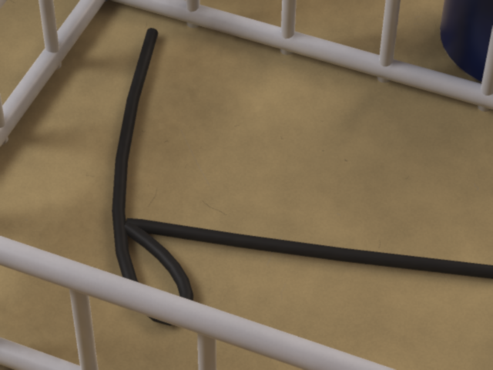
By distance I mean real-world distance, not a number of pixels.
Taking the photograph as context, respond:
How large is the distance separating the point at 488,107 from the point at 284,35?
9.7cm

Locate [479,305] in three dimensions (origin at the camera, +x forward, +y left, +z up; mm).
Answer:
(546, -91, -47)

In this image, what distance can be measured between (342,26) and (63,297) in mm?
197

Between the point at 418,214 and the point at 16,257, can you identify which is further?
the point at 418,214

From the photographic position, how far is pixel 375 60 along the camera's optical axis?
622mm

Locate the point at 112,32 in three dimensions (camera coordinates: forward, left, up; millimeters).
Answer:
(648, 62, 71)

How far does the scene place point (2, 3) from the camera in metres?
0.56

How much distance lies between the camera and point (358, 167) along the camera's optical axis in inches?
23.37

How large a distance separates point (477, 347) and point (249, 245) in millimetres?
99

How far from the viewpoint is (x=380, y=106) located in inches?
24.32

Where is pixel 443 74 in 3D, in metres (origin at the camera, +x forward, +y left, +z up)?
(0.616, -0.087, 0.049)

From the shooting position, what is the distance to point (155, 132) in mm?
606

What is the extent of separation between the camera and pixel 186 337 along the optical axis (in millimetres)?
535

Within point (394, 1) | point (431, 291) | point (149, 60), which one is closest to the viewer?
point (431, 291)

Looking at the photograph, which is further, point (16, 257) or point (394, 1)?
point (394, 1)

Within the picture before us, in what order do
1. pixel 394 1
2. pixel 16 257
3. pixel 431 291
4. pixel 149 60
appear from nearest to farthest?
1. pixel 16 257
2. pixel 431 291
3. pixel 394 1
4. pixel 149 60

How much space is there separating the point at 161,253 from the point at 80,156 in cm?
6.8

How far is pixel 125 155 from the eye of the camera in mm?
591

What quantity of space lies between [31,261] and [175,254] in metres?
0.11

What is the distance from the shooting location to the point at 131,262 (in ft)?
1.81

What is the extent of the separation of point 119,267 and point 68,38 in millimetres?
127

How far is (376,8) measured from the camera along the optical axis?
0.66 metres

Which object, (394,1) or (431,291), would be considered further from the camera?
(394,1)
